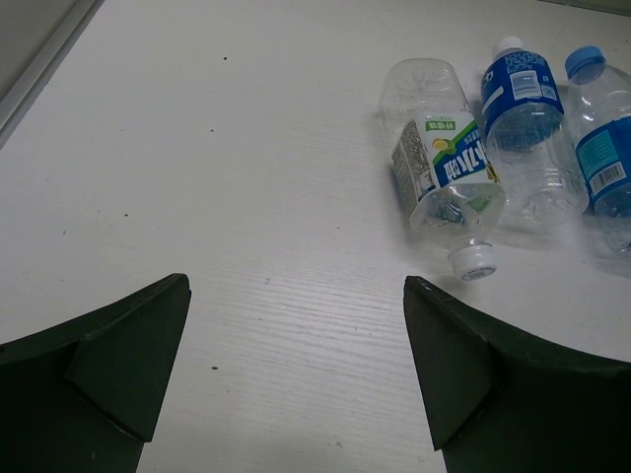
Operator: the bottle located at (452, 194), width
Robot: about 2.7 inches
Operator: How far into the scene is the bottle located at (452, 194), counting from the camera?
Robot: about 10.9 inches
